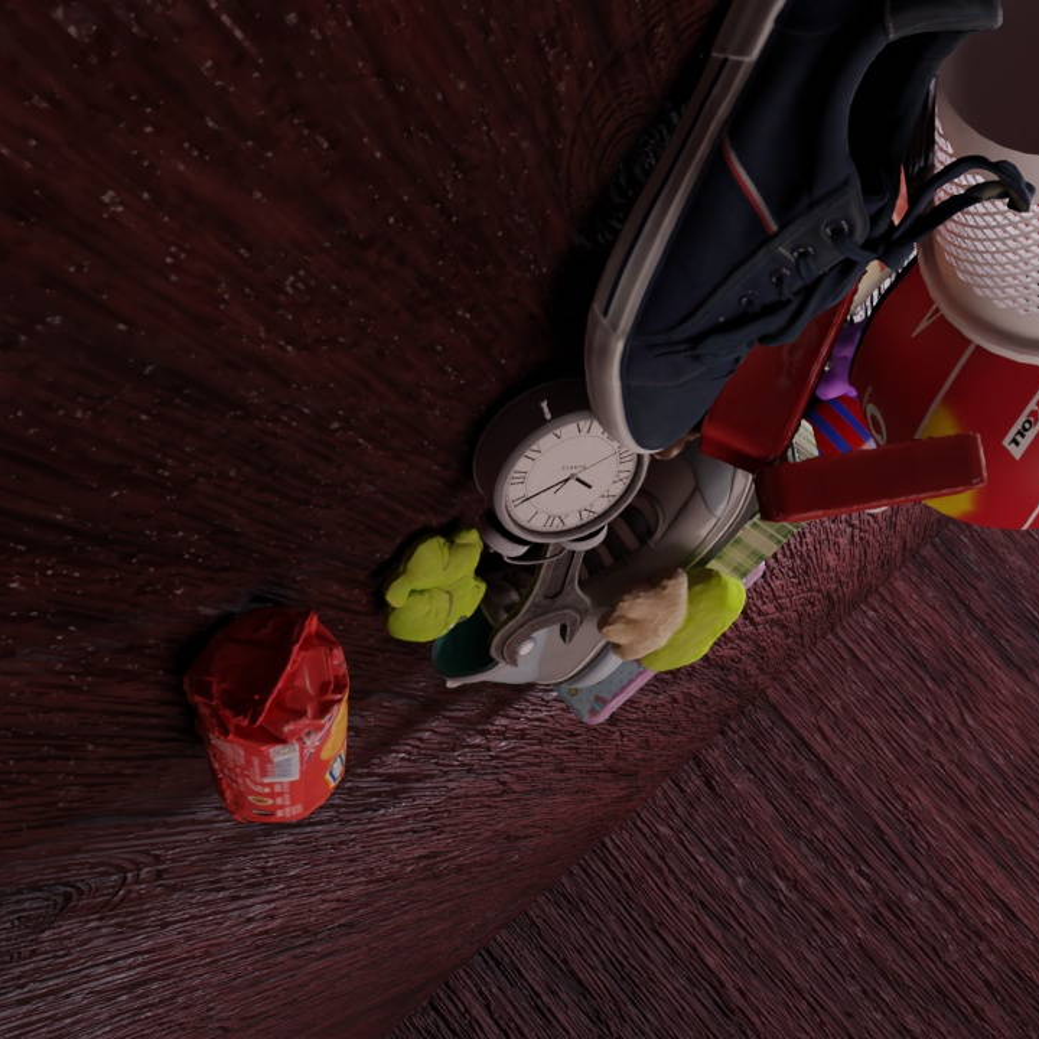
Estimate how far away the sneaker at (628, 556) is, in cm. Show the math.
Edges: (446, 686), (752, 479)
Real size across the line of sight: about 25.1 cm
Size in the image = sqrt((752 - 446)^2 + (686 - 479)^2) = 369 px
Focal length: about 1320 px
Depth = focal length * real size / size in the image = 1320 * 25.1 / 369 = 89.8 cm
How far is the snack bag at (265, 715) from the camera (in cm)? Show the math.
Edges: (268, 607), (269, 823)
Real size across the line of sight: about 11.8 cm
Size in the image = sqrt((269 - 268)^2 + (823 - 607)^2) = 216 px
Depth = focal length * real size / size in the image = 1320 * 11.8 / 216 = 72.1 cm
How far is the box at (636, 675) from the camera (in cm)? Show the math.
Edges: (564, 702), (764, 573)
Real size across the line of sight: about 20.9 cm
Size in the image = sqrt((764 - 564)^2 + (702 - 573)^2) = 238 px
Depth = focal length * real size / size in the image = 1320 * 20.9 / 238 = 115.9 cm
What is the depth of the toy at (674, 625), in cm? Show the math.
Edges: (609, 643), (745, 585)
Real size across the line of sight: about 10.0 cm
Size in the image = sqrt((745 - 609)^2 + (643 - 585)^2) = 148 px
Depth = focal length * real size / size in the image = 1320 * 10.0 / 148 = 89.2 cm
